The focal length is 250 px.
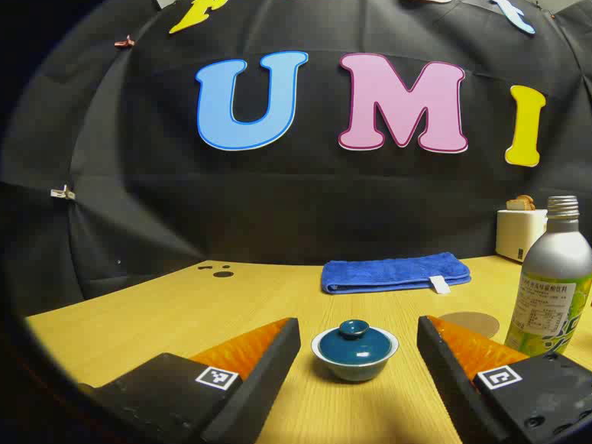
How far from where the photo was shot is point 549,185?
18.79 inches

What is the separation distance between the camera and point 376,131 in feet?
1.85

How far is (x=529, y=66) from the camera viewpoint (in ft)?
1.17

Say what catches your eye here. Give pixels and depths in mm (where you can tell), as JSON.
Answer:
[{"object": "teacup", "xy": [355, 351], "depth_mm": 183}, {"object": "white toaster", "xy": [520, 232], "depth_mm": 448}, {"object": "wooden table", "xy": [176, 312], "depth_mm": 380}, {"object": "round coaster", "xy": [470, 324]}, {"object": "folded blue towel", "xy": [394, 272], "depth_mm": 518}, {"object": "water bottle", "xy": [551, 277]}]

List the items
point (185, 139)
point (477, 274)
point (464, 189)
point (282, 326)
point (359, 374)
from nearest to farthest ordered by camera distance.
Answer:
point (282, 326) < point (359, 374) < point (477, 274) < point (464, 189) < point (185, 139)

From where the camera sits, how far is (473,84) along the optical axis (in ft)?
1.50

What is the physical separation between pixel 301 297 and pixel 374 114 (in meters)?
0.53

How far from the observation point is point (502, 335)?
198 millimetres

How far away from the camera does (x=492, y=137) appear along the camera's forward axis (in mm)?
497

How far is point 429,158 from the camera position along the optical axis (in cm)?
56.3

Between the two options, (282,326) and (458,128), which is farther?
(458,128)

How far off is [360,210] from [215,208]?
42.4cm

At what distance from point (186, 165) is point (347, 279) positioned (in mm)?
585

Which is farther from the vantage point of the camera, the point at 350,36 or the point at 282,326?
the point at 350,36

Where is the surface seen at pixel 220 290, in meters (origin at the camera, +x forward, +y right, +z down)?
(0.517, -0.177, 0.173)

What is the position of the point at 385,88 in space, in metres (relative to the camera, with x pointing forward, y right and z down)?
(0.520, 0.213, -0.400)

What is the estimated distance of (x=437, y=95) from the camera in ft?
1.62

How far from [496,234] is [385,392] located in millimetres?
713
